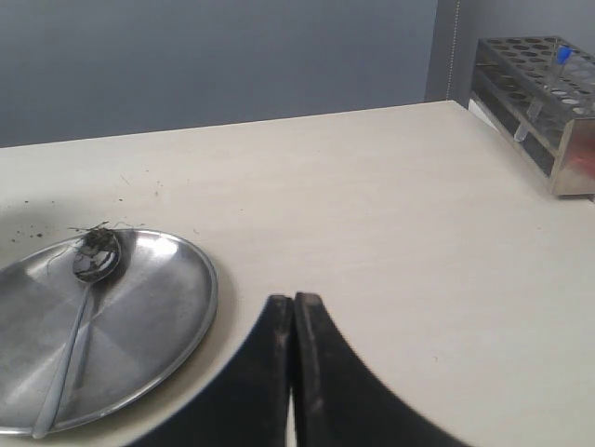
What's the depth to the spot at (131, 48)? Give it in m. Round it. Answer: 0.87 metres.
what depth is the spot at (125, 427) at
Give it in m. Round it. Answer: 0.30 metres.
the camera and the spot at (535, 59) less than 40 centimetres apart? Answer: No.
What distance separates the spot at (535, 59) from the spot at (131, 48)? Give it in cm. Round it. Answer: 68 centimetres.
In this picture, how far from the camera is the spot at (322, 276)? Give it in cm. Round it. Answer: 40 centimetres.
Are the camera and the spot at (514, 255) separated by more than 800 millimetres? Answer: No.
